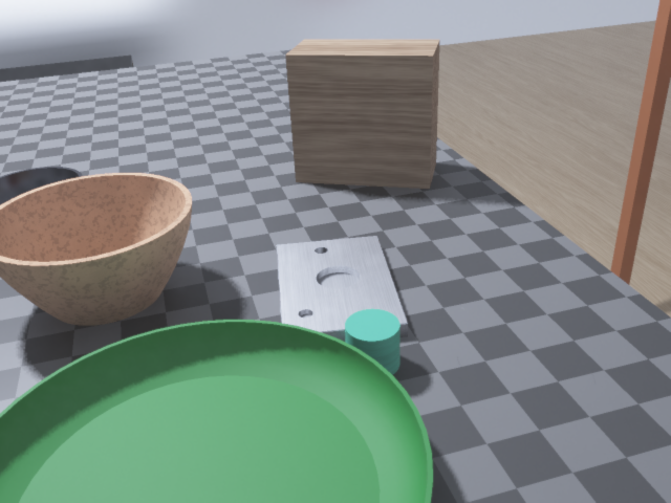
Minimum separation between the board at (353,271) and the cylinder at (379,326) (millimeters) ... 6
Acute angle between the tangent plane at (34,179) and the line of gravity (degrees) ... 23
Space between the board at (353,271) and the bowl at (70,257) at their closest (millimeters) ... 66
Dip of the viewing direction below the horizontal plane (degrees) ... 29
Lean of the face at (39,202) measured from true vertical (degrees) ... 14
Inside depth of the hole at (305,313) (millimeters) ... 4
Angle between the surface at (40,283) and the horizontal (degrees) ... 71
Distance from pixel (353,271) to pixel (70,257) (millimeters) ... 207
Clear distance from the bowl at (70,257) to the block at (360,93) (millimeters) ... 153
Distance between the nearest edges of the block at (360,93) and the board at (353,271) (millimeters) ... 113
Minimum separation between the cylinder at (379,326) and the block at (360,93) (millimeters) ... 235
